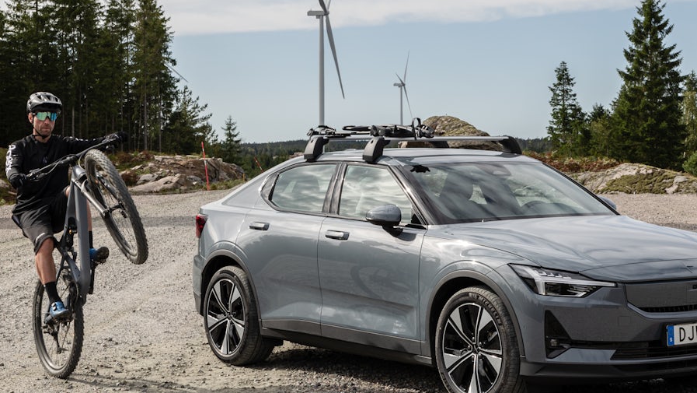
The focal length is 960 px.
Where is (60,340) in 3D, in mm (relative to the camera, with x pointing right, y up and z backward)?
(-2243, -1122, -7535)

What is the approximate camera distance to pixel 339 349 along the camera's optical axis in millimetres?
6822

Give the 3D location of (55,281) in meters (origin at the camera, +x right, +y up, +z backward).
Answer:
(-2.29, -0.66, -7.54)

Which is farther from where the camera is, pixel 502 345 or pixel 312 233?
pixel 312 233

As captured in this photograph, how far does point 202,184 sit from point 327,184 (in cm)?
3298

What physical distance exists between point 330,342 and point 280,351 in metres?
1.60

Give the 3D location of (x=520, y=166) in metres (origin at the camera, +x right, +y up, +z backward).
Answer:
(1.30, 0.23, -7.21)

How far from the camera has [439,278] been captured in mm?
5904

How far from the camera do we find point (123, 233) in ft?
23.9

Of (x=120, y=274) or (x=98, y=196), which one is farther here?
(x=120, y=274)

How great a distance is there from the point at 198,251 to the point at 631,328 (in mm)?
4020

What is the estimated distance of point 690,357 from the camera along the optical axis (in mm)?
5373

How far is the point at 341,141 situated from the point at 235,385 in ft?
6.69

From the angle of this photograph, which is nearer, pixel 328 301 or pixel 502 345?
pixel 502 345

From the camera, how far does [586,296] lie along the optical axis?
5248 millimetres

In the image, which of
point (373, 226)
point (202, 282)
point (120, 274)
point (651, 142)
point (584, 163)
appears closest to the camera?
point (373, 226)

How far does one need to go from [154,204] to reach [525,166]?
22.5m

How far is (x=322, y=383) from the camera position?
6.86 m

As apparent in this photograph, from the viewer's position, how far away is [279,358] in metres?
7.98

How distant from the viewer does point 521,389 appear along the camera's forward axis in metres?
5.49

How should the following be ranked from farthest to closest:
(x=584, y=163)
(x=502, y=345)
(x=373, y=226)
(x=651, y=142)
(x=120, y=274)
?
(x=651, y=142) > (x=584, y=163) > (x=120, y=274) > (x=373, y=226) > (x=502, y=345)

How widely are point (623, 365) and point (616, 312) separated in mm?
304

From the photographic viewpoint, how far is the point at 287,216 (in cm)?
735
